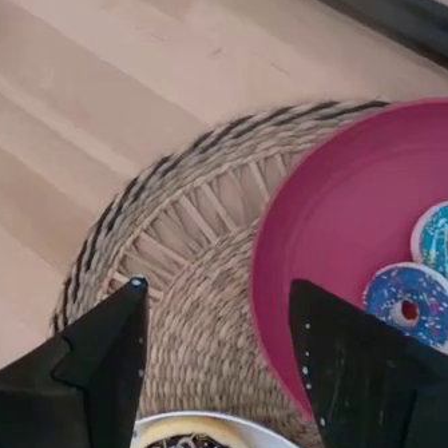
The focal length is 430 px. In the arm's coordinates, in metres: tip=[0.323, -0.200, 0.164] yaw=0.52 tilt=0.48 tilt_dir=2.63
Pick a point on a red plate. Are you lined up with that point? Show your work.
Red plate: at (384, 167)
Going straight down, the gripper lands at: (263, 277)
Offset right in the image ≈ 0.067 m
Offset up in the image ≈ 0.062 m
Image right, in the arm's axes = (cos(yaw), sin(yaw)) = (cos(0.52), sin(0.52)) = (0.868, 0.497)
Image up, in the arm's axes = (-sin(yaw), cos(yaw)) = (-0.497, 0.868)
Move = offset right × image right + offset up × image up = 0.067 × (0.868, 0.497) + 0.062 × (-0.497, 0.868) = (0.027, 0.087) m
Target = tip + move = (0.323, -0.200) + (0.027, 0.087) = (0.350, -0.113) m
Distance to move = √(0.027² + 0.087²) = 0.091 m
Lined up (within 0.02 m)? 0.091 ≥ 0.02, so no
